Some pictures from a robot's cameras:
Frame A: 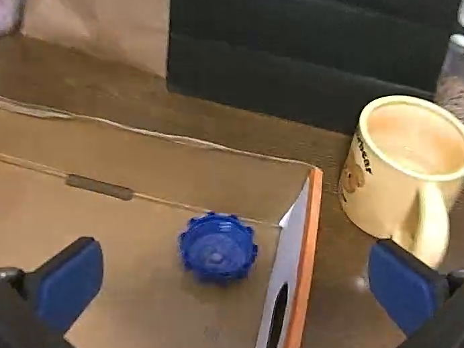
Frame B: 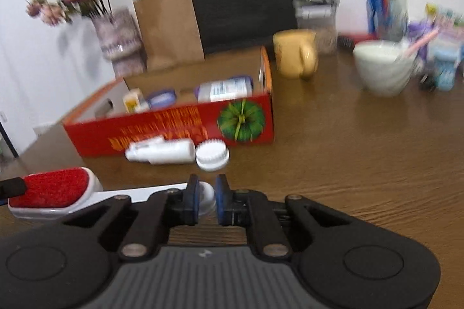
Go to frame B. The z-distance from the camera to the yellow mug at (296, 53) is 45.1 cm.
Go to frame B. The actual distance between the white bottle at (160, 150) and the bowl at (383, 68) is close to 35.5 cm.
